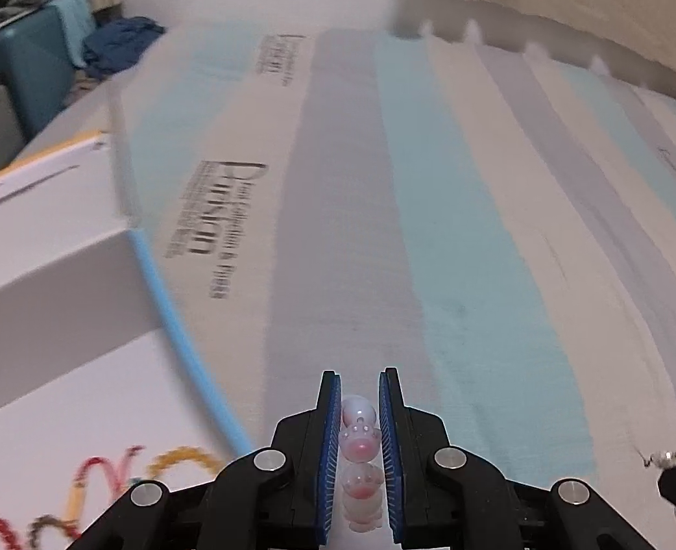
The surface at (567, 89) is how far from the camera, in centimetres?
Approximately 89.0 centimetres.
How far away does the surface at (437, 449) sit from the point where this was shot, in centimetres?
Approximately 7.8 centimetres.
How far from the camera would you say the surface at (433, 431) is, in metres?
Roughly 0.088 metres.
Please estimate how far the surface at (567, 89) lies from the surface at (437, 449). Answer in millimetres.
I'd say 1159 millimetres.
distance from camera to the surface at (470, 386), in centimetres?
It's roughly 33.2 centimetres from the lens.
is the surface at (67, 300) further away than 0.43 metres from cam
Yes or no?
No.
